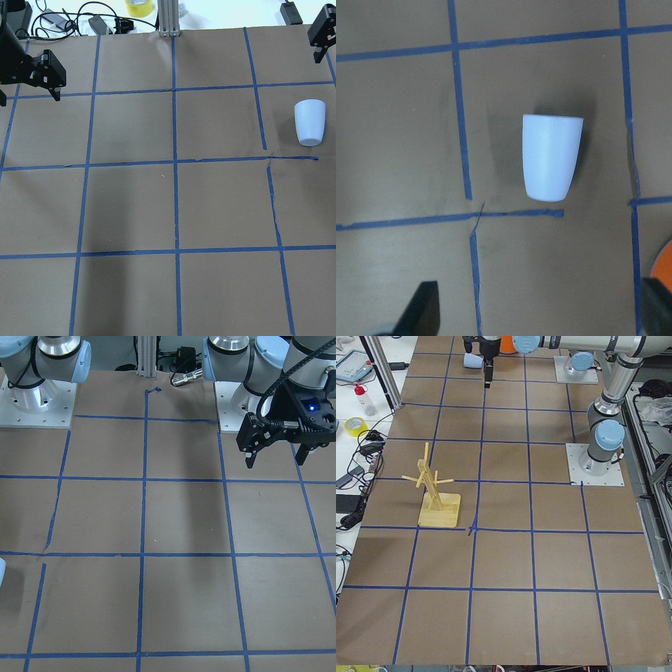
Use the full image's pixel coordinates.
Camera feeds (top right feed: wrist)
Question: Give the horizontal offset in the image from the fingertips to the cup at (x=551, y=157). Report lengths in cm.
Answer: Right 3.3 centimeters.

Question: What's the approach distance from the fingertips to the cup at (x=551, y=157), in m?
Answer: 0.245 meters.

